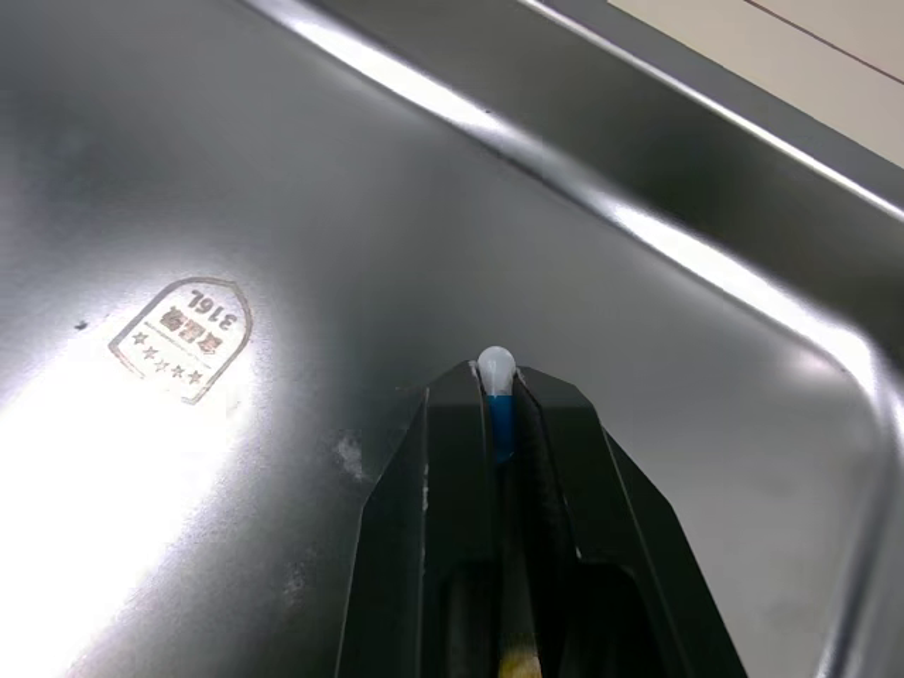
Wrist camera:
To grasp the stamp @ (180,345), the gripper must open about 0.9 inches.
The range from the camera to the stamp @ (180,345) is 4.0 inches.
